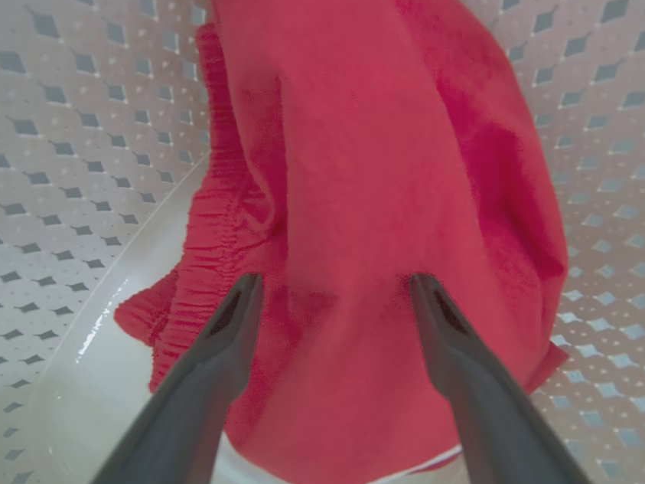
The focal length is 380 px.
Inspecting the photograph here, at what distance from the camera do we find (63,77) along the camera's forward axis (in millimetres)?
133

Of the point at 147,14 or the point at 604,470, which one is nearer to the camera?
the point at 604,470

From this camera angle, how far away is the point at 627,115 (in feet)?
0.370

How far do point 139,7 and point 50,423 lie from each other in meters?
0.206

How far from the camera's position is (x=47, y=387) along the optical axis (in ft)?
0.673

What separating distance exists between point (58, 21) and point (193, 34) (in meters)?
0.051

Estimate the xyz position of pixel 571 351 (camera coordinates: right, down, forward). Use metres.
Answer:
(0.105, 0.046, 0.147)

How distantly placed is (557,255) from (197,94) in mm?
177

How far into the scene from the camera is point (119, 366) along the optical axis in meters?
0.219

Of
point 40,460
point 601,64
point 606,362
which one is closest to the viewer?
point 601,64

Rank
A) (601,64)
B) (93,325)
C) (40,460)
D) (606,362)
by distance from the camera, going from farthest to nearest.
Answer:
(93,325), (40,460), (606,362), (601,64)

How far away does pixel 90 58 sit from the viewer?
13.6cm

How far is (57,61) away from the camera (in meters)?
0.128

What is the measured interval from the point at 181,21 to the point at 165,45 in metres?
0.011

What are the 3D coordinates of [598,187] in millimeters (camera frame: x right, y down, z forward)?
(106, -21, 135)

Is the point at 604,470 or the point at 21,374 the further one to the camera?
the point at 21,374

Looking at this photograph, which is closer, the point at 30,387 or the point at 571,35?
the point at 571,35

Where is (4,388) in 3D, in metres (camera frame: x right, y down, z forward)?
(-0.157, 0.073, 0.184)

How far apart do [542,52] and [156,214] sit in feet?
0.667

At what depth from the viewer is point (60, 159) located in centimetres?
15.3

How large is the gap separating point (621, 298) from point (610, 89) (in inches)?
3.03

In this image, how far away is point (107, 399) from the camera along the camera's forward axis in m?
0.213

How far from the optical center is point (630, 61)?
4.01 inches
